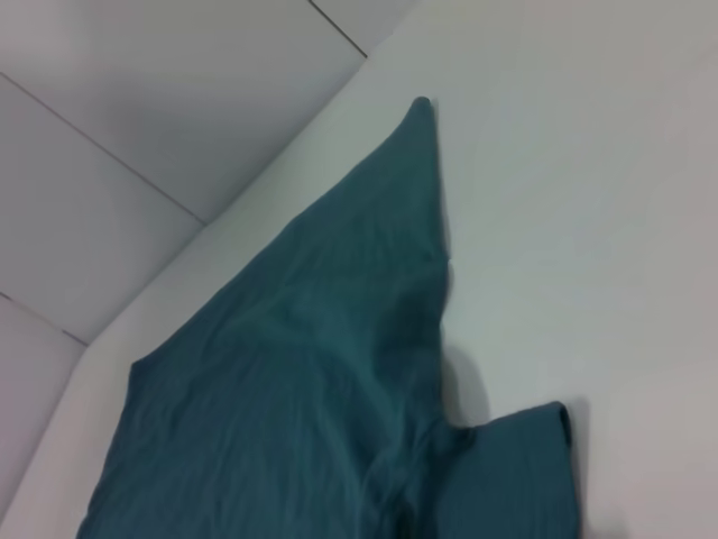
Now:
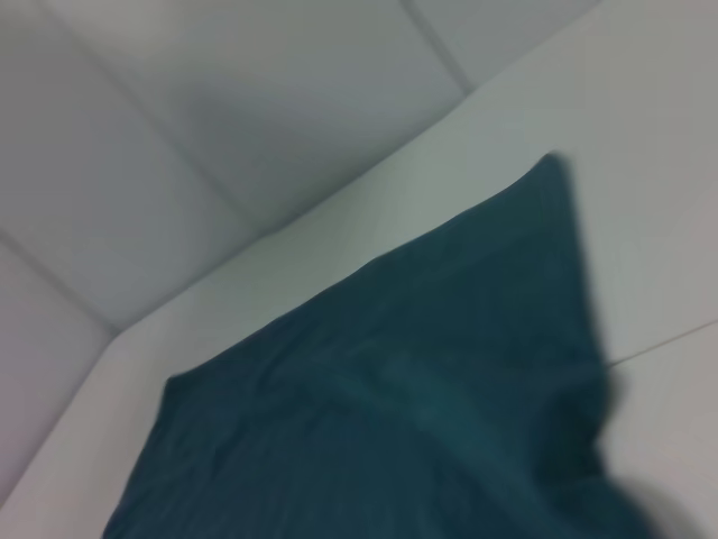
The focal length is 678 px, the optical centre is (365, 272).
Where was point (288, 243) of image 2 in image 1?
[227, 225]
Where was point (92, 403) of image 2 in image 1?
[74, 405]
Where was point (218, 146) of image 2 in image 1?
[145, 146]
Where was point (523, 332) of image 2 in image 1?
[395, 251]
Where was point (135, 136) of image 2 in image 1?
[66, 150]
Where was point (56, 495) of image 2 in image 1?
[50, 488]
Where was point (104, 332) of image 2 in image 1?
[78, 342]
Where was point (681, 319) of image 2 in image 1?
[499, 211]
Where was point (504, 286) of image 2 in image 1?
[384, 218]
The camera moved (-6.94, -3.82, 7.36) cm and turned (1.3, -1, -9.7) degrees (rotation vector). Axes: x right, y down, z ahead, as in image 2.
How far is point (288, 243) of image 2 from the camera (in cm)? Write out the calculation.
In image 1: (227, 225)
Lens distortion: small
With the camera's turn undone = (227, 225) rotated by (-1.3, 1, 9.7) degrees = (248, 219)
Parallax in x = 248 - 288 = -40 px
Pixels from centre = 248 - 365 = -117 px
Depth = (focal length * move right - pixels from centre * move ahead) / parallax = (678 * (-6.94) - (-117) * 7.36) / (-40) = (-4705.32 - (-861.12)) / (-40) = -3844.2 / (-40) = 96.1 cm
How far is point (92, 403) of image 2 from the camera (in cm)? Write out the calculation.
In image 1: (74, 405)
Lens distortion: small
With the camera's turn undone = (74, 405) rotated by (-1.3, 1, 9.7) degrees = (67, 370)
Parallax in y = 370 - 403 = -33 px
Pixels from centre = 370 - 272 = 98 px
Depth = (focal length * move down - pixels from centre * move ahead) / parallax = (678 * (-3.82) - 98 * 7.36) / (-33) = (-2589.96 - 721.28) / (-33) = -3311.24 / (-33) = 100.3 cm
